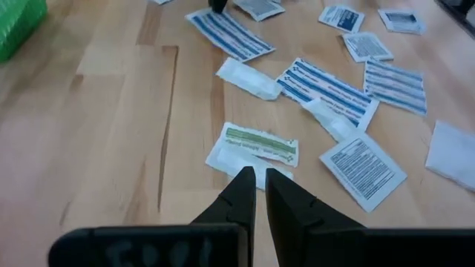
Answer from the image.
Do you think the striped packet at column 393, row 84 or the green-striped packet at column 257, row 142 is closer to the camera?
The green-striped packet
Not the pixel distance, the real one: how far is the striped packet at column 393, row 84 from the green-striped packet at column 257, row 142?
15.9 cm
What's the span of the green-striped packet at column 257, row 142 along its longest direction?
6.1 cm
